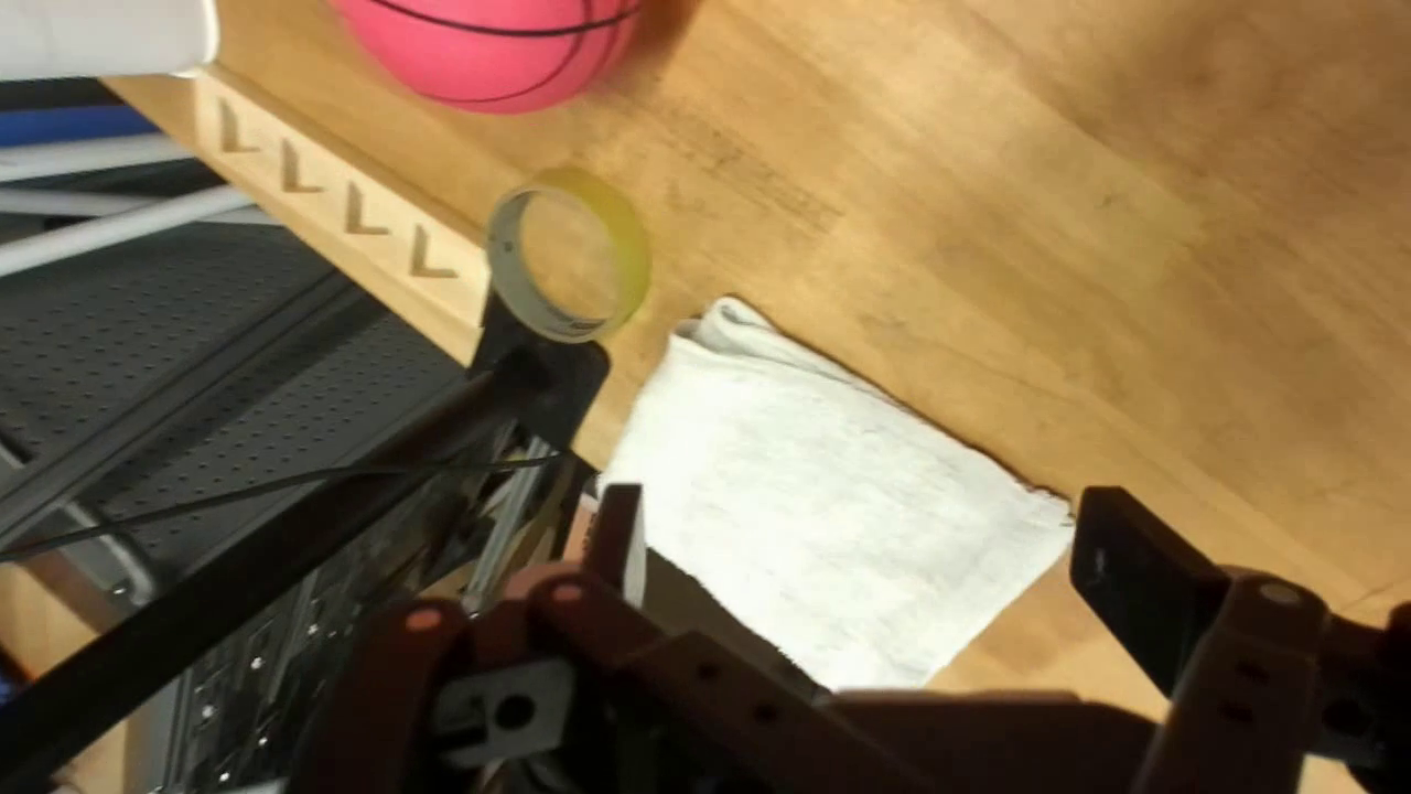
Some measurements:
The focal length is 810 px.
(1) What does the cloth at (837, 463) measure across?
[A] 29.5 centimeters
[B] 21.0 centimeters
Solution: [B] 21.0 centimeters
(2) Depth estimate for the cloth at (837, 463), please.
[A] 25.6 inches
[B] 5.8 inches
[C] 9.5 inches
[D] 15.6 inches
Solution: [D] 15.6 inches
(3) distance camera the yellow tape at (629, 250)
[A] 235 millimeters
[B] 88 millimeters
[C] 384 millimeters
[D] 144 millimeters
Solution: [C] 384 millimeters
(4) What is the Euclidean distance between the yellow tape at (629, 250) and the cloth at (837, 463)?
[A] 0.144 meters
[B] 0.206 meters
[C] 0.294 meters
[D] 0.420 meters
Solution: [A] 0.144 meters
